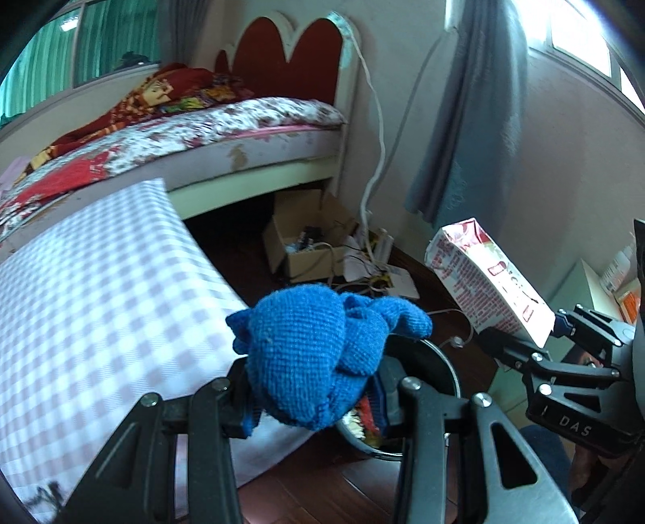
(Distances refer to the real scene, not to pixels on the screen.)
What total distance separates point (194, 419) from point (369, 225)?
3.280 ft

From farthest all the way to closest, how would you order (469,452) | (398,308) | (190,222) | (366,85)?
(190,222) → (366,85) → (398,308) → (469,452)

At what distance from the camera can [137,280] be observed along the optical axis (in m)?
0.21

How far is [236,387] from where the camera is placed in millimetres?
76

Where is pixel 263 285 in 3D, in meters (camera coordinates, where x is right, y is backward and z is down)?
(-0.174, -0.821, 0.035)

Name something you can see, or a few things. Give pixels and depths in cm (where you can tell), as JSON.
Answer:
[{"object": "blue cloth", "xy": [318, 355], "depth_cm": 6.9}, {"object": "checked desk", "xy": [100, 306]}]

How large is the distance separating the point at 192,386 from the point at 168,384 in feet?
0.06

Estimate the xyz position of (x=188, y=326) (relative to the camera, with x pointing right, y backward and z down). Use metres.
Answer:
(-0.102, -0.177, 0.041)

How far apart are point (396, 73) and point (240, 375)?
3.039 feet

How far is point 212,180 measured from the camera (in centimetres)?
60.7

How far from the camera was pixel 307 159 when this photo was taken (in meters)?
0.80

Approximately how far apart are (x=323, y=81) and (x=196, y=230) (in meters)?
0.85

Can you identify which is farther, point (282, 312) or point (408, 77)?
point (408, 77)

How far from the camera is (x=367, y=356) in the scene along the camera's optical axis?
0.08m

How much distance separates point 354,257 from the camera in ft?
2.96

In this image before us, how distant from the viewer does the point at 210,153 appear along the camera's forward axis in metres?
0.55

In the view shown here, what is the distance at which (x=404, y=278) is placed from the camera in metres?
0.86

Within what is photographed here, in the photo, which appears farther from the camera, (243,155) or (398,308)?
(243,155)
